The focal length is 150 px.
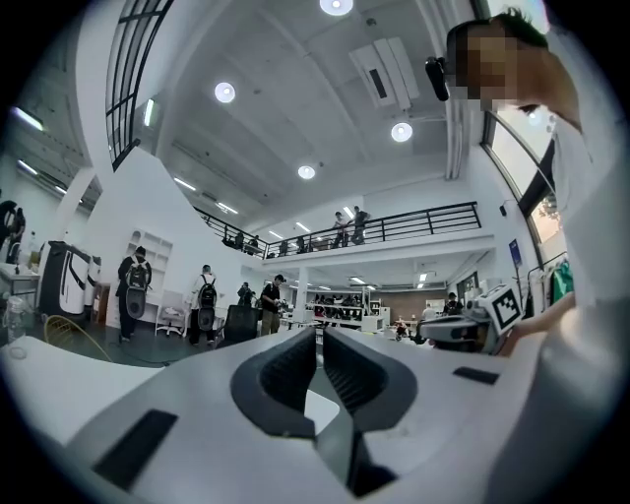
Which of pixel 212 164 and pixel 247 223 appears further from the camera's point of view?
pixel 247 223

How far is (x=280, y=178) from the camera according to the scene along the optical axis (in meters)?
6.006

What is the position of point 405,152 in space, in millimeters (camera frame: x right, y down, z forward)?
(3022, -3458, 4105)

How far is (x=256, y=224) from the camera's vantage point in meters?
8.043

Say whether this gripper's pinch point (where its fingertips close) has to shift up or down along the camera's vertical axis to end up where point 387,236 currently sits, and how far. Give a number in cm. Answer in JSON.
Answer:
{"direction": "up", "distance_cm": 50.3}

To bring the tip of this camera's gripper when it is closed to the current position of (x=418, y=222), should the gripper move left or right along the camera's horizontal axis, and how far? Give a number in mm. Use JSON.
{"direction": "right", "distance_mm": 2870}

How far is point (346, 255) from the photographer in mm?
4345

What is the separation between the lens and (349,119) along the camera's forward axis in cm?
335.6

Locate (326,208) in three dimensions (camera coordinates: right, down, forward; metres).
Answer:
(0.405, -2.025, 6.676)

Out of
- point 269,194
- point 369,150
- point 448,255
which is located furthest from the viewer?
point 269,194

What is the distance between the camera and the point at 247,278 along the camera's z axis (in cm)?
674.4

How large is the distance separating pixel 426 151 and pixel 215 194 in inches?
382.05

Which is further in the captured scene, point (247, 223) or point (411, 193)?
point (247, 223)

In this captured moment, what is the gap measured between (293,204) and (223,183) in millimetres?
3641

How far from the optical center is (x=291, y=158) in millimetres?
5088

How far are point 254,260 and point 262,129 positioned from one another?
5.064m

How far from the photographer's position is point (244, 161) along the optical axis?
16.868 feet

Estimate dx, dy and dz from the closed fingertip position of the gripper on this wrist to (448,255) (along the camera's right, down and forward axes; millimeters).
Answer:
(3418, 41, 3028)

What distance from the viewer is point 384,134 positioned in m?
3.714

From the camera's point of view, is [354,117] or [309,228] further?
[309,228]

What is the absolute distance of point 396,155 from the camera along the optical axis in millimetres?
4302

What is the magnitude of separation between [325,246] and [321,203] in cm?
187.7

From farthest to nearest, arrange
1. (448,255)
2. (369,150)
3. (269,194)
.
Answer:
(269,194)
(369,150)
(448,255)

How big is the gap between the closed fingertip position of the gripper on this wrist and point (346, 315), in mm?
4941

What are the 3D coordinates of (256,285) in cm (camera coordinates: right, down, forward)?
(-312.0, 174.6, 714.0)

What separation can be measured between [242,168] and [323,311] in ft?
21.609

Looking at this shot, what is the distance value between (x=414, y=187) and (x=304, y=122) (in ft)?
13.340
